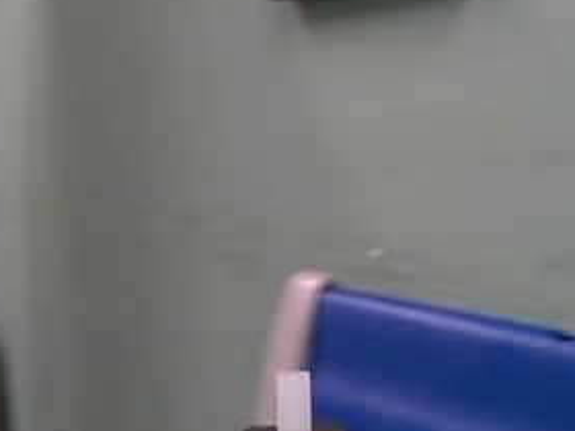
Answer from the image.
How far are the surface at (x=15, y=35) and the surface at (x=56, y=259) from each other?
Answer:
It comes to 43.5 centimeters.
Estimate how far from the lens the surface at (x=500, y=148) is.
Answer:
It's 76.7 centimeters away.
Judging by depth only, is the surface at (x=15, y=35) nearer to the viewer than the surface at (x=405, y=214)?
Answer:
No.
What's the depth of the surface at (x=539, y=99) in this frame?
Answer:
That's 73.0 centimeters.
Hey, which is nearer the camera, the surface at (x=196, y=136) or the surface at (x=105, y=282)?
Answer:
The surface at (x=196, y=136) is the nearer one.
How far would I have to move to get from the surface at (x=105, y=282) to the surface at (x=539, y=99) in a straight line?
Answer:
84.4 centimeters or so.
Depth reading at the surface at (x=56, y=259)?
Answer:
Depth: 147.5 centimeters.
